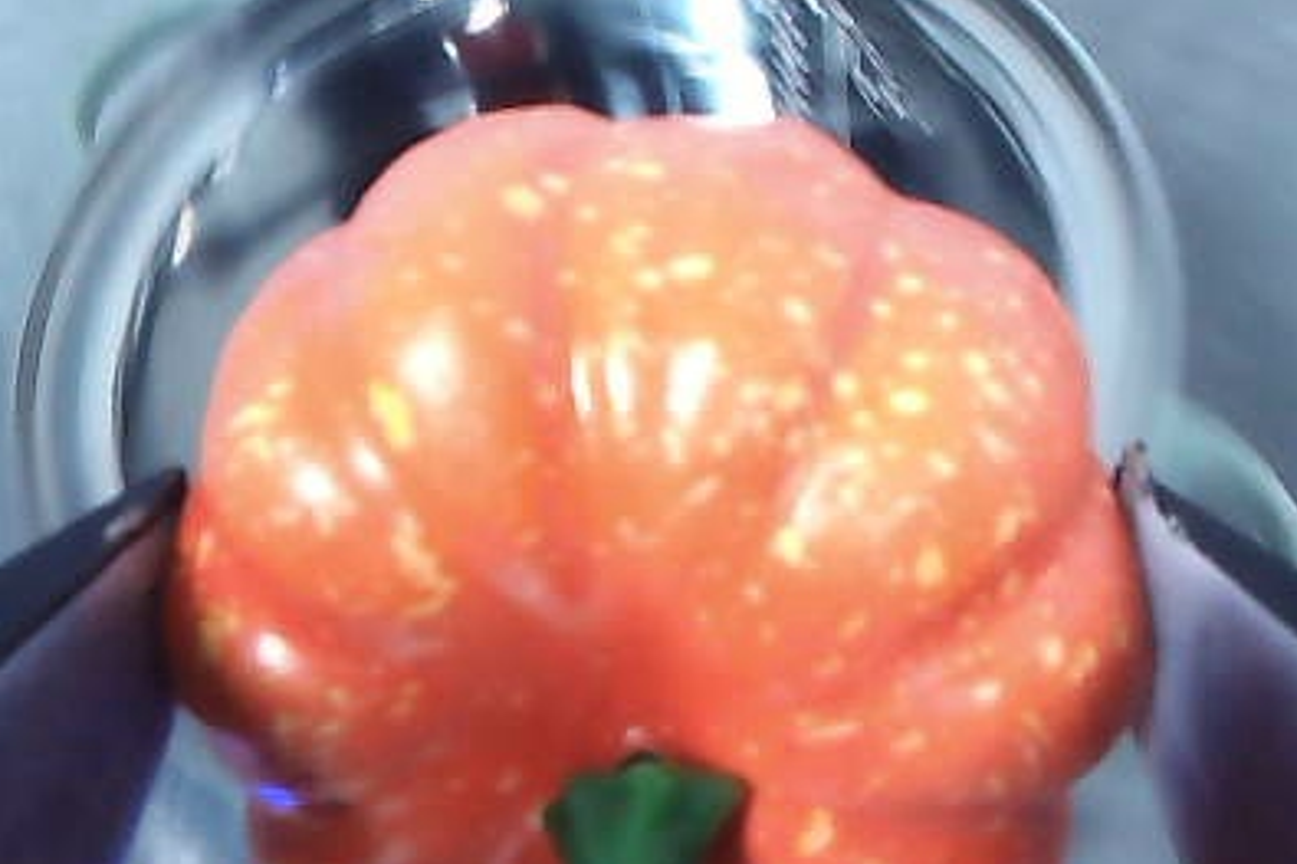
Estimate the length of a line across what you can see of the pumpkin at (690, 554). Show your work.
Actual size ≈ 7.7 cm
Endpoints: (176, 576), (1128, 536)
Apparent size = √((1128 - 176)² + (576 - 536)²) = 953 px
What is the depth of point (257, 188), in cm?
37.4
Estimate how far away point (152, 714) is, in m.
0.125
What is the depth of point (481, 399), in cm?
10.6
